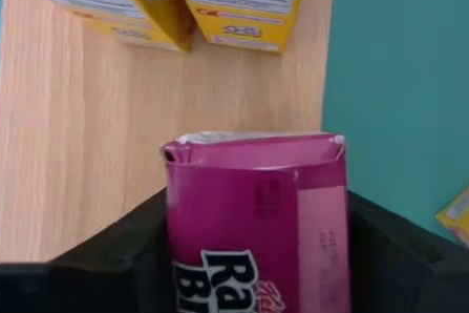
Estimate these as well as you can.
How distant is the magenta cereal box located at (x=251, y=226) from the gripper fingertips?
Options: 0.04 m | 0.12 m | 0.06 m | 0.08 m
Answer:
0.04 m
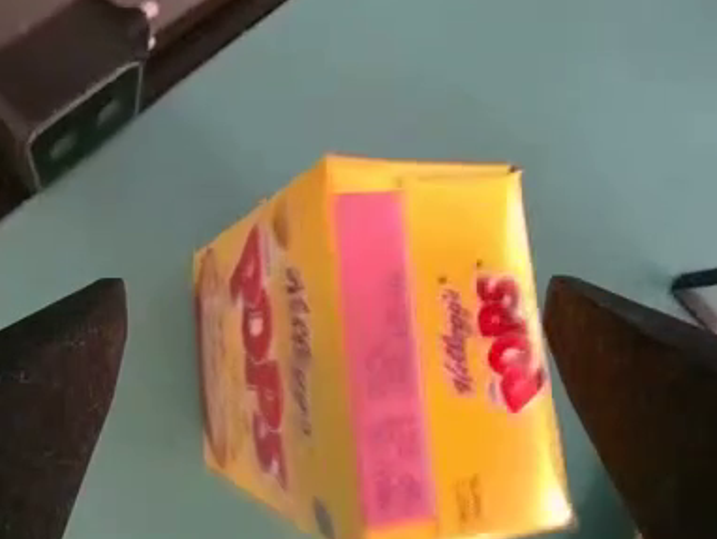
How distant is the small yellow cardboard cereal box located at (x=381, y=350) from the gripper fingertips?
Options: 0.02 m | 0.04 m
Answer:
0.02 m
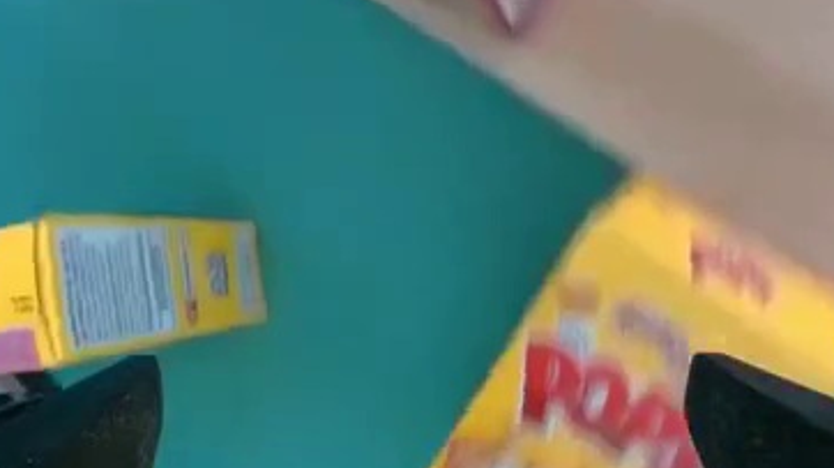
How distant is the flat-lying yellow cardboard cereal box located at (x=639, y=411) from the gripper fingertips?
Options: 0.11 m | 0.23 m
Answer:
0.11 m
